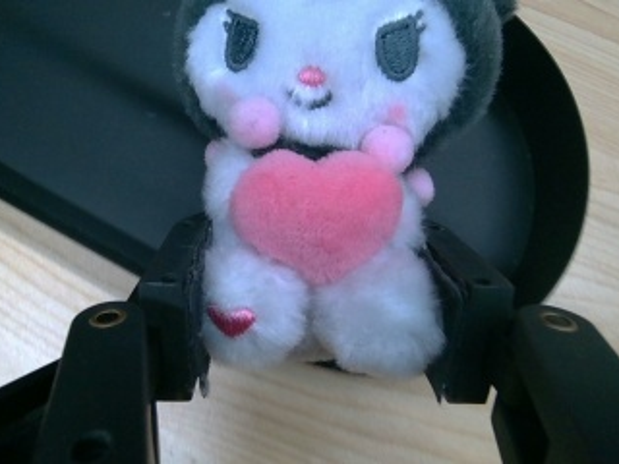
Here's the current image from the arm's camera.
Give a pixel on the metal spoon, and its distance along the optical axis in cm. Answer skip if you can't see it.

skip

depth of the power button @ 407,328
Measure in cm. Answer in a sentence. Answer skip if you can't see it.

skip

